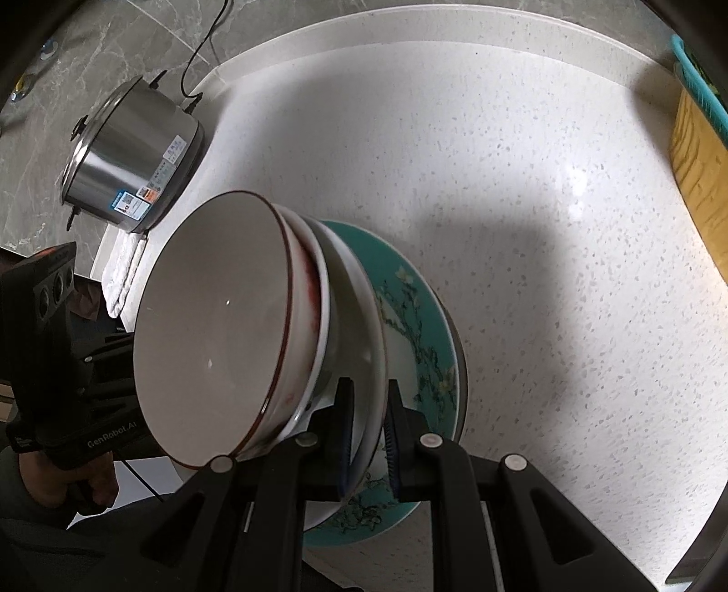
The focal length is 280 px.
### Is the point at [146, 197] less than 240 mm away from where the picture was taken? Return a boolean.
False

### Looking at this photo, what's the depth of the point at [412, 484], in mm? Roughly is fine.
I'd say 65 mm.

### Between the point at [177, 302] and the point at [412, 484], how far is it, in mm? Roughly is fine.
Just about 144 mm.

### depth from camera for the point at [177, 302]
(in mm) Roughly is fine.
Close to 129 mm.

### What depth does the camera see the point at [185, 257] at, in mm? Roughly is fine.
Its depth is about 128 mm.

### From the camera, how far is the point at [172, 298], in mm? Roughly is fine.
Its depth is about 129 mm.

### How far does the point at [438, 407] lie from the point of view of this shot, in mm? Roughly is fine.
The point at [438, 407] sits about 126 mm away.

